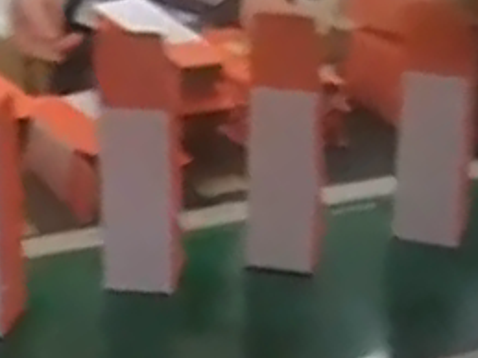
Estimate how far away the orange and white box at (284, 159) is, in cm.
103.0
